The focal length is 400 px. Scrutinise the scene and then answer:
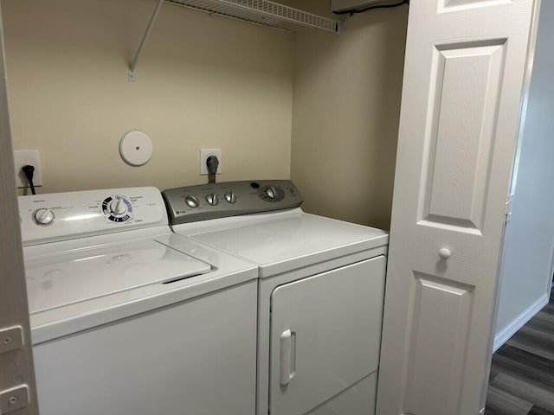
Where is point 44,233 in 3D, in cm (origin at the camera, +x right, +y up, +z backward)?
(-70, -8, -121)

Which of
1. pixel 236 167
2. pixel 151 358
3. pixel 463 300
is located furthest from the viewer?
pixel 236 167

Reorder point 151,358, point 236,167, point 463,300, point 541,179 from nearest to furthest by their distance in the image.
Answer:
point 151,358 < point 463,300 < point 236,167 < point 541,179

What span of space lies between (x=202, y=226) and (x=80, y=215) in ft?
1.46

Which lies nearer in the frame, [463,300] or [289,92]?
[463,300]

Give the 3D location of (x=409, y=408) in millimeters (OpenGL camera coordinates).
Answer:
(544, -824, -1641)

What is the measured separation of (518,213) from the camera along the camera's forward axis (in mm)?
2494

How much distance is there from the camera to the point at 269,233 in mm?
1563

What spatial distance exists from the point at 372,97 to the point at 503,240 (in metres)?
0.84

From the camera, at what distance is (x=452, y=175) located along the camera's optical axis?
1415 millimetres

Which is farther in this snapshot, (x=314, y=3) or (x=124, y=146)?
(x=314, y=3)

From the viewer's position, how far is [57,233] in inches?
48.6

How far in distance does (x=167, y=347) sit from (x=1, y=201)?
0.58m

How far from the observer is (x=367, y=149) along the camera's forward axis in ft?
6.15

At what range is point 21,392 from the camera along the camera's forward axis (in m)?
0.57

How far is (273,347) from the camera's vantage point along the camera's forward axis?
1.23m

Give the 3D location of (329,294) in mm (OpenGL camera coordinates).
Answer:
(181, -300, -1383)

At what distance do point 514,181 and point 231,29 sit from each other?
1323 millimetres

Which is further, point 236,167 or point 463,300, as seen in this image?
point 236,167

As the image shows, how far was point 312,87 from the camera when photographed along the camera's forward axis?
6.75 feet

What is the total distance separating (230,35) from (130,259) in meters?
1.16

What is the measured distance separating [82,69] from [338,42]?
115 centimetres

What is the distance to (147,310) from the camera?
0.93m
